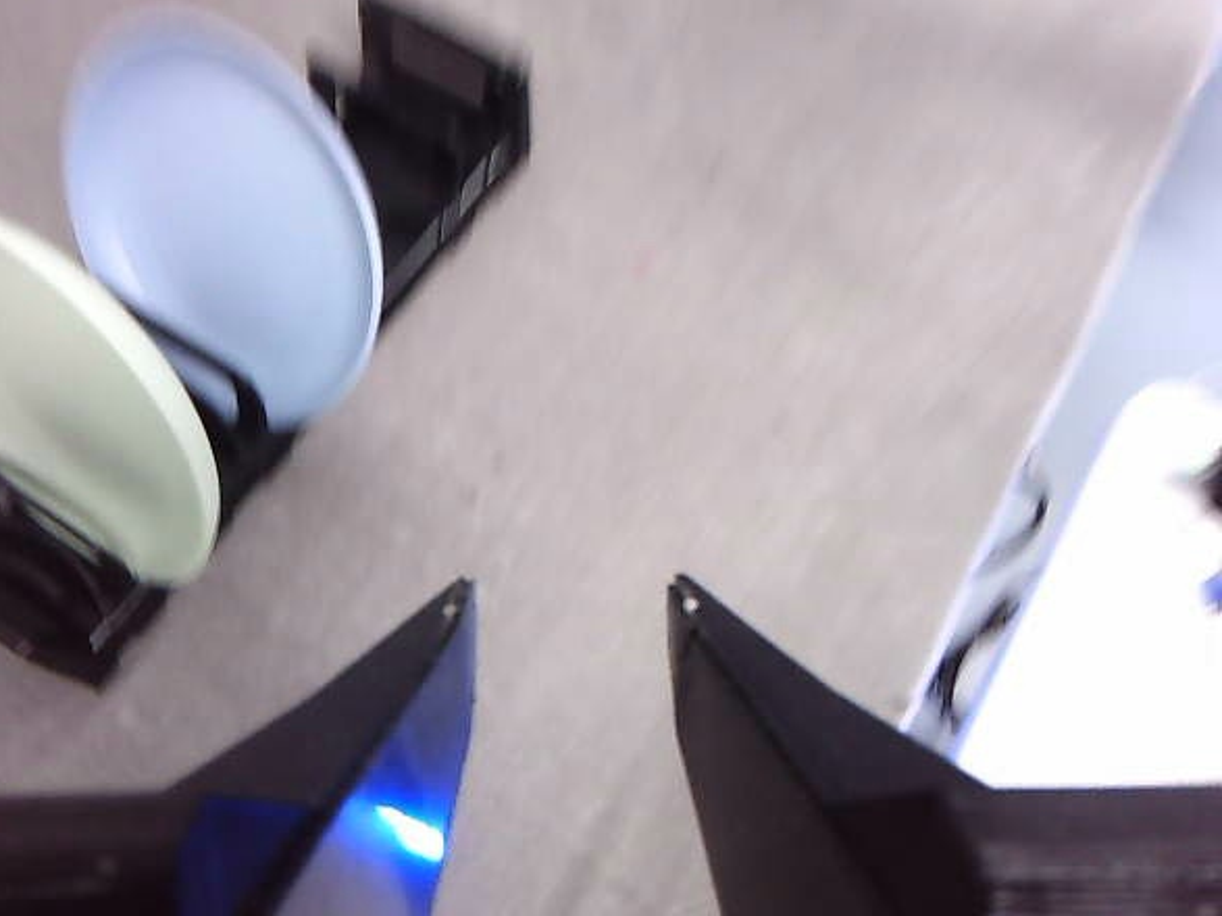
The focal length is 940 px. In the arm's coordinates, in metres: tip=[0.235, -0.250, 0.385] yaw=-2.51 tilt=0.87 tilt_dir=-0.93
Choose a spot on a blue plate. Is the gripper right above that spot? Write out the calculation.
Blue plate: at (221, 232)
Going straight down, the gripper lands at: (582, 848)
Offset right in the picture ≈ -0.184 m
Offset up in the picture ≈ 0.282 m
Picture right, in the arm's axes = (cos(yaw), sin(yaw)) = (cos(-2.51), sin(-2.51)) = (-0.807, -0.590)
Picture up, in the arm's axes = (-sin(yaw), cos(yaw)) = (0.590, -0.807)
Move = offset right · picture right + offset up · picture up = -0.184 · (-0.807, -0.590) + 0.282 · (0.590, -0.807) = (0.315, -0.119) m
New position = tip + move = (0.235, -0.250) + (0.315, -0.119) = (0.550, -0.369) m
Distance to move = √(0.315² + (-0.119)²) = 0.337 m
Lined up (within 0.02 m)? 0.337 ≥ 0.02, so no
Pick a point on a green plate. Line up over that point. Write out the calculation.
Green plate: at (46, 388)
Going straight down, the gripper lands at: (582, 848)
Offset right in the picture ≈ -0.262 m
Offset up in the picture ≈ 0.200 m
Picture right, in the arm's axes = (cos(yaw), sin(yaw)) = (cos(-2.51), sin(-2.51)) = (-0.807, -0.590)
Picture up, in the arm's axes = (-sin(yaw), cos(yaw)) = (0.590, -0.807)
Move = offset right · picture right + offset up · picture up = -0.262 · (-0.807, -0.590) + 0.200 · (0.590, -0.807) = (0.329, -0.007) m
New position = tip + move = (0.235, -0.250) + (0.329, -0.007) = (0.564, -0.257) m
Distance to move = √(0.329² + (-0.007)²) = 0.329 m
Lined up to begin with (within 0.02 m)? 0.329 ≥ 0.02, so no
